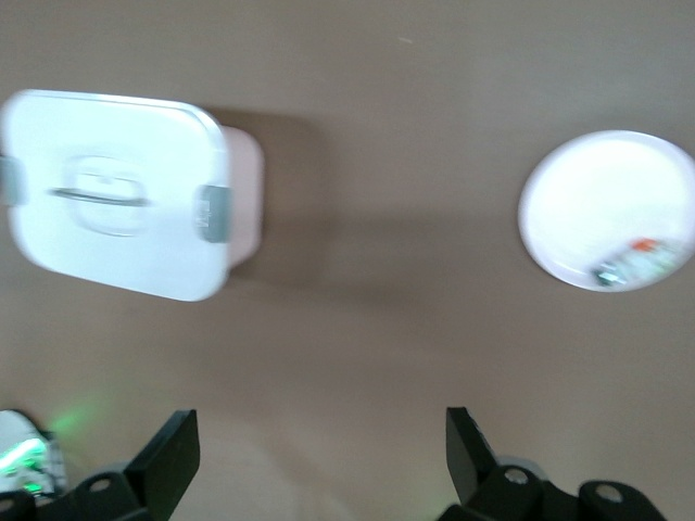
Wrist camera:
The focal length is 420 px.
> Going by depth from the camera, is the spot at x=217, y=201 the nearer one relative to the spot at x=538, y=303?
Yes.
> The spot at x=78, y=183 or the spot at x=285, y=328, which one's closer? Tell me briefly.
I'd say the spot at x=78, y=183.
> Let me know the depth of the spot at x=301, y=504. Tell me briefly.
Estimated at 29.7 inches.
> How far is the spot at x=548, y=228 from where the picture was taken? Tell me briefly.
About 20.3 inches from the camera.
